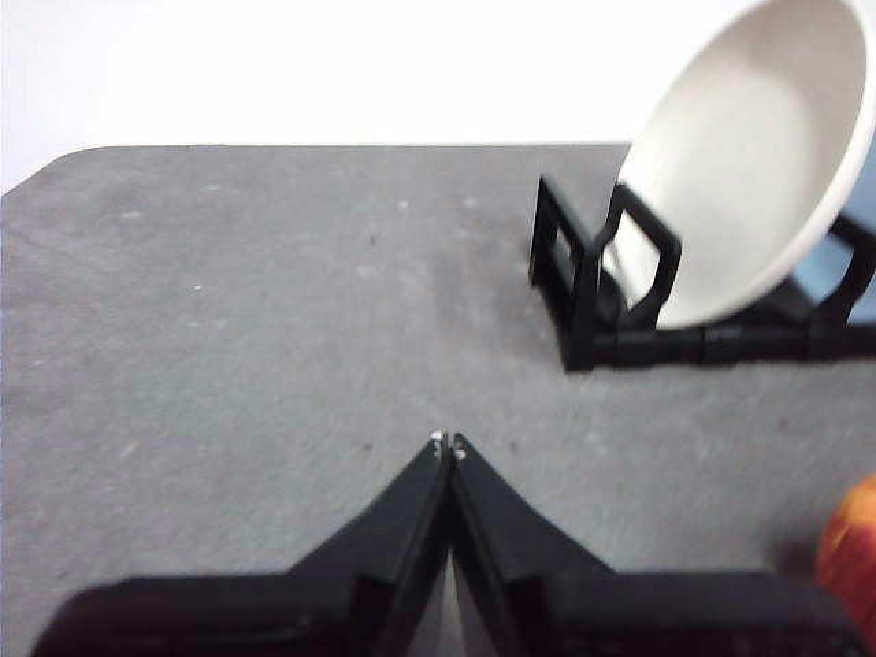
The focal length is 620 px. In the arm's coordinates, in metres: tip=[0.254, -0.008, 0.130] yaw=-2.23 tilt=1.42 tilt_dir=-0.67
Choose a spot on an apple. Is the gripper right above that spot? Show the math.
Apple: pixel (852, 553)
Going straight down, the gripper lands: below the image
Error right in the image ≈ 0.135 m
Error up in the image ≈ 0.039 m
Image right, in the arm's axes = (cos(yaw), sin(yaw)) = (cos(-2.23), sin(-2.23)) = (-0.612, -0.790)
Image up, in the arm's axes = (-sin(yaw), cos(yaw)) = (0.790, -0.612)
Move = error right × image right + error up × image up = 0.135 × (-0.612, -0.790) + 0.039 × (0.790, -0.612) = (-0.052, -0.131) m
New position = tip + move = (0.254, -0.008) + (-0.052, -0.131) = (0.202, -0.139) m
Distance to move = √((-0.052)² + (-0.131)²) = 0.141 m
Lined up (within 0.02 m)? 0.141 ≥ 0.02, so no
